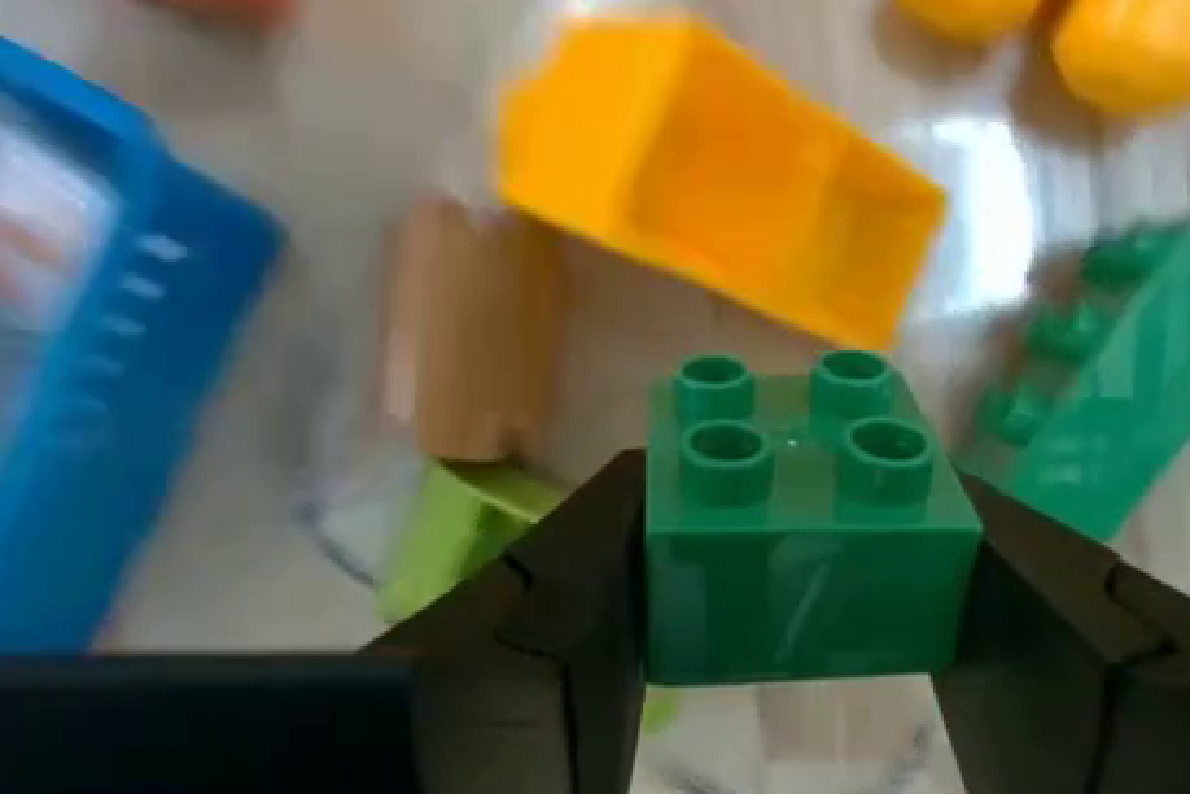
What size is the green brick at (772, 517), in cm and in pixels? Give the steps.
Actual size ≈ 3.3 cm
Edge pixels: (646, 522), (970, 510)
Apparent size = √((970 - 646)² + (522 - 510)²) = 324 px
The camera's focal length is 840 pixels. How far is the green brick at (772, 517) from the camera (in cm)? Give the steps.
Depth = focal length × actual size / apparent size = 840 × 3.3 / 324 = 8.6 cm
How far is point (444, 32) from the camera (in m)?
0.18
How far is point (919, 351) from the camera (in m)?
0.17
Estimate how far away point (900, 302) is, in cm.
15.1
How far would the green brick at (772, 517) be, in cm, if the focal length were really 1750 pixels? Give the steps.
Depth = focal length × actual size / apparent size = 1750 × 3.3 / 324 = 17.8 cm
